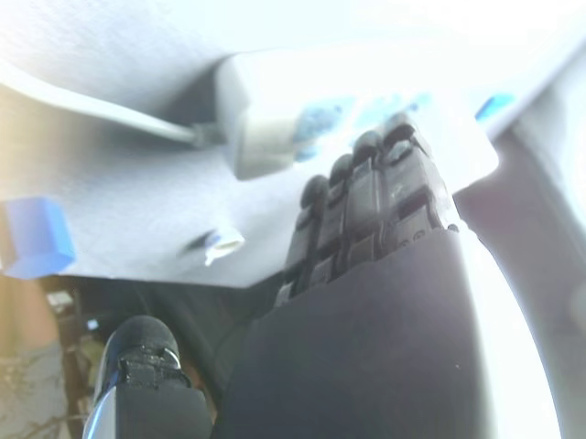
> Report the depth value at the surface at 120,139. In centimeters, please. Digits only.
15.7
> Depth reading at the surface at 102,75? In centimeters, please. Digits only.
12.0
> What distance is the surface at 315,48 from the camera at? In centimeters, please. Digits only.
16.0
